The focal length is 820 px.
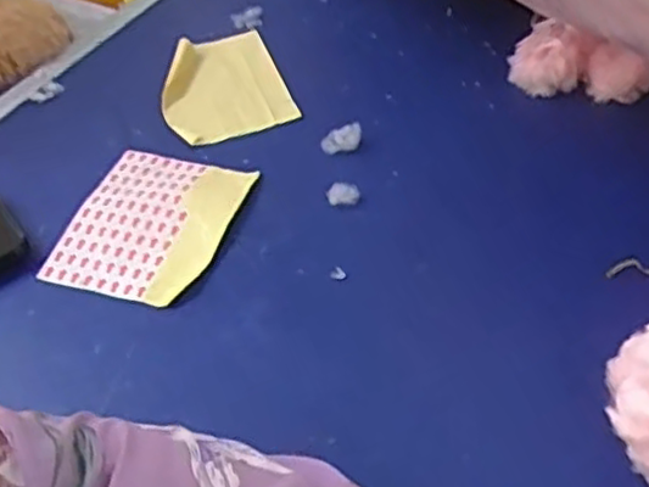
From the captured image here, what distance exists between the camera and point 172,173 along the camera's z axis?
21.25 inches

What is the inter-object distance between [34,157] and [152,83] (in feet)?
0.333

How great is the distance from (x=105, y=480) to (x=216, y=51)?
1.315 feet

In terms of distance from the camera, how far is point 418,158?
53.6 centimetres

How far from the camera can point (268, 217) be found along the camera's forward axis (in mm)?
515

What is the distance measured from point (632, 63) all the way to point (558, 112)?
0.057m

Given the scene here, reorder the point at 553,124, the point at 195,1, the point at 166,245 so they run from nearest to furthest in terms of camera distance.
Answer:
1. the point at 166,245
2. the point at 553,124
3. the point at 195,1

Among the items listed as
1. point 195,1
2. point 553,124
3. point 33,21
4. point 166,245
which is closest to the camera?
point 166,245

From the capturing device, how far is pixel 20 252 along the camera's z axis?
48.0 centimetres

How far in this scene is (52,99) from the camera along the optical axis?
602 mm

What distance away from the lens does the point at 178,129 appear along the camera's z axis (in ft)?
1.854

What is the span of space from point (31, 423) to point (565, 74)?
42.7cm

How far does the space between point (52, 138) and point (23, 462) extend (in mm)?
332

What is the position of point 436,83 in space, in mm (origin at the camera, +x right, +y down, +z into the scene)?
(81, -116, 595)

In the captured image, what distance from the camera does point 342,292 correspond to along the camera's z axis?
467mm

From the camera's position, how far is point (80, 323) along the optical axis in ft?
1.529

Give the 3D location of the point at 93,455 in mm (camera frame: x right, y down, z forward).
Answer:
(-90, 83, 317)

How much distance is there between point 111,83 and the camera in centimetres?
61.4

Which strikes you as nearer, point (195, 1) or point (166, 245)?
point (166, 245)

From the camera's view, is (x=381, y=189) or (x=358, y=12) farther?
(x=358, y=12)

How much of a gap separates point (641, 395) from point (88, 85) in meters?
0.446

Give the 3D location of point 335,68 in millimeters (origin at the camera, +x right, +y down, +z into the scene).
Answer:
(8, -132, 618)

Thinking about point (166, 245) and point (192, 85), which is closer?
point (166, 245)
